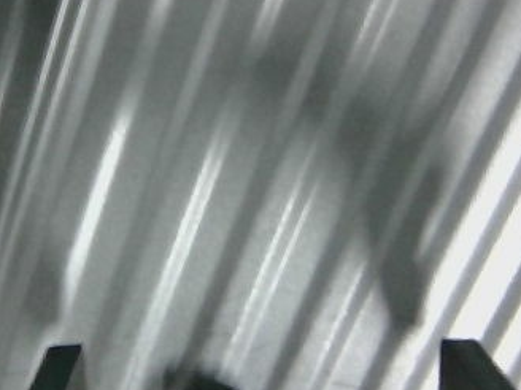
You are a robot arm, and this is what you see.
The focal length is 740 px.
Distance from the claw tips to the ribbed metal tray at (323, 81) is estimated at 65 millimetres.
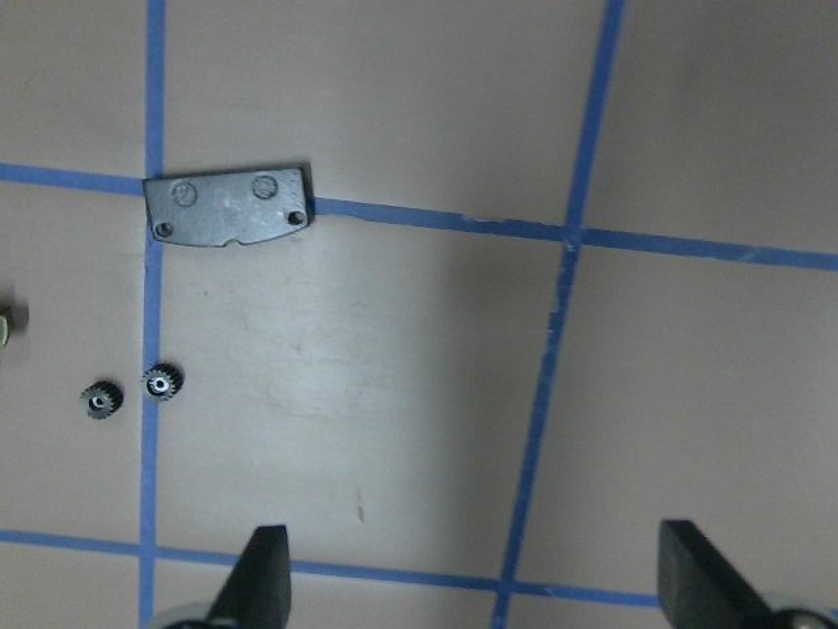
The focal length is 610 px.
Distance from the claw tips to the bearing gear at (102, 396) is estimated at 291 millimetres.
